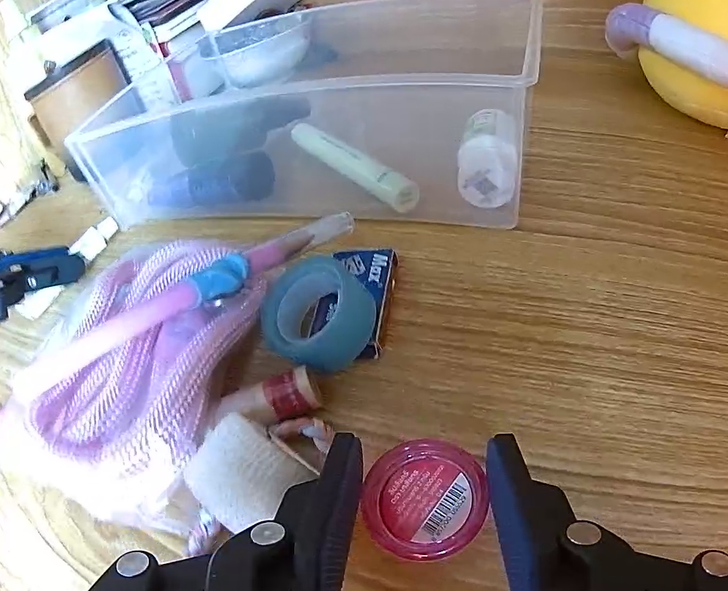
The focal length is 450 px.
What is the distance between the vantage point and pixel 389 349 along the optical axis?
16.2cm

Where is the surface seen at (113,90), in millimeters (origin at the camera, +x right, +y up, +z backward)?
(-224, 183, -325)

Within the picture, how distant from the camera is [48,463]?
0.359 feet

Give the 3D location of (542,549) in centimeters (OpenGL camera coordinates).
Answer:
(3.1, -4.5, -6.6)

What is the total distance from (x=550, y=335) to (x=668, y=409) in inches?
1.96

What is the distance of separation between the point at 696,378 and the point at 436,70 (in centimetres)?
25.7

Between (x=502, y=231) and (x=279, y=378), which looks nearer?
(x=279, y=378)

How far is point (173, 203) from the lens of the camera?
0.820 feet

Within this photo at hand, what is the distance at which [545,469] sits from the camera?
0.12 metres

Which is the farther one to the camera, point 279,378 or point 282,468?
point 279,378

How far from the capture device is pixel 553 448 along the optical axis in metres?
0.12

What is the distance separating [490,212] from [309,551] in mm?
154

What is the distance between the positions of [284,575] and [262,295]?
4.36 inches

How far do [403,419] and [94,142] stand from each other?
22.7cm

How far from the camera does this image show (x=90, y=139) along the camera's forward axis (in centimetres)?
21.5

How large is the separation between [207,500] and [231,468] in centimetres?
1.2

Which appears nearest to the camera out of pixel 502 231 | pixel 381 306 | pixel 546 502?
pixel 546 502

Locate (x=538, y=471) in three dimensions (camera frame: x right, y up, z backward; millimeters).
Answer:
(51, -52, -119)

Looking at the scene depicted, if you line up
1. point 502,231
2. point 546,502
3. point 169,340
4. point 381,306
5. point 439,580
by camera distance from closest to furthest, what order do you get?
point 546,502
point 439,580
point 169,340
point 381,306
point 502,231

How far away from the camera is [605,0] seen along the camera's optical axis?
10.93 inches

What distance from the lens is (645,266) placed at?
15.9 cm

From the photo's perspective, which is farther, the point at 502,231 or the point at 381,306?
the point at 502,231

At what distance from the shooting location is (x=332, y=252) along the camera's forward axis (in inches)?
8.12
